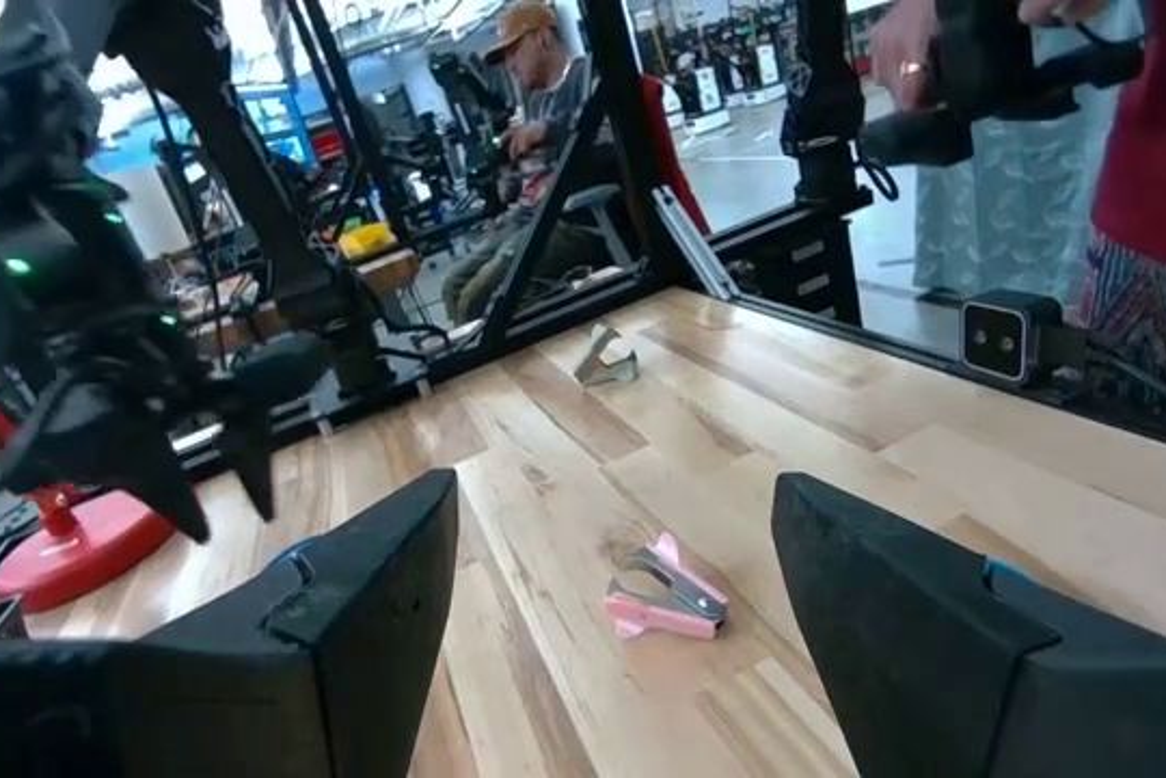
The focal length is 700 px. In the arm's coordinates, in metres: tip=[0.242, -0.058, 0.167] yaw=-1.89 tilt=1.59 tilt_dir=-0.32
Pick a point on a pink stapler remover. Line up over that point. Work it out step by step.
Pink stapler remover: at (670, 595)
Where the gripper would land: below the picture
Gap right in the picture: about -0.006 m
Gap up in the picture: about 0.187 m
Picture right, in the arm's axes = (cos(yaw), sin(yaw)) = (cos(-1.89), sin(-1.89)) = (-0.314, -0.949)
Picture up, in the arm's axes = (-sin(yaw), cos(yaw)) = (0.949, -0.314)
Move = gap right * picture right + gap up * picture up = -0.006 * (-0.314, -0.949) + 0.187 * (0.949, -0.314) = (0.179, -0.053) m
Target = tip + move = (0.242, -0.058) + (0.179, -0.053) = (0.421, -0.111) m
Distance to move = sqrt(0.179^2 + (-0.053)^2) = 0.187 m
Lined up before the move (within 0.02 m)? 0.187 >= 0.02, so no
